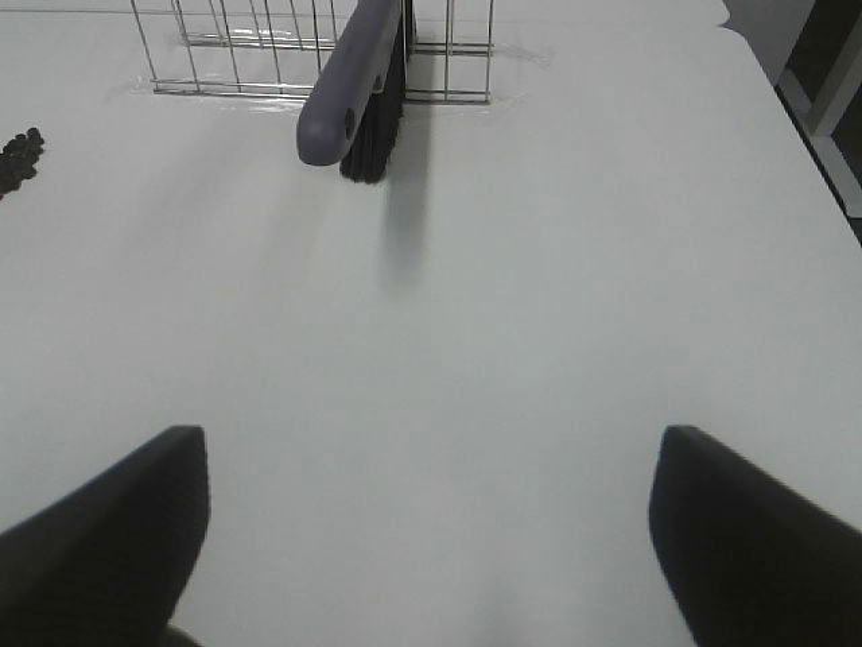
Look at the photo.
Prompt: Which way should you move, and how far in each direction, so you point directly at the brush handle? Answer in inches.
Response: That's 1.5 in to the left and 2.2 in up.

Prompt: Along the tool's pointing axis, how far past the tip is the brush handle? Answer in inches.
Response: 12.4 in forward.

